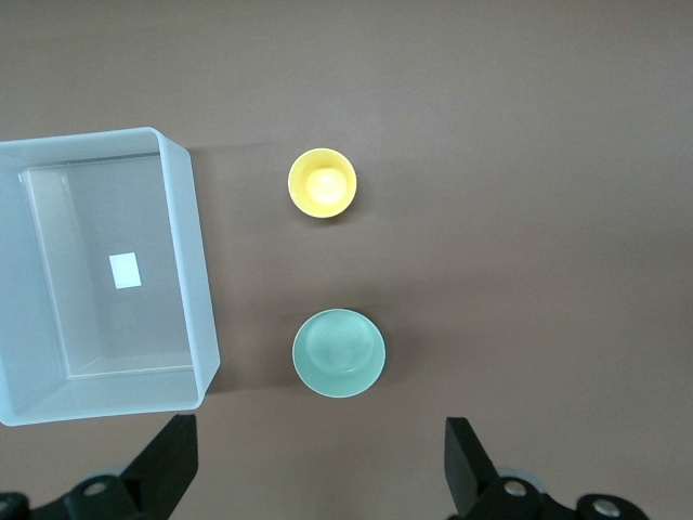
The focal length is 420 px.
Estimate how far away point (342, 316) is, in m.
0.575
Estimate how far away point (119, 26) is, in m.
0.520
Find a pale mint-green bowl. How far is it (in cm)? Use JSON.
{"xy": [339, 353], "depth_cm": 58.5}
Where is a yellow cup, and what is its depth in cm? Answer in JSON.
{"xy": [322, 183], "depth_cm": 54.6}
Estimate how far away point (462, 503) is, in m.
0.121
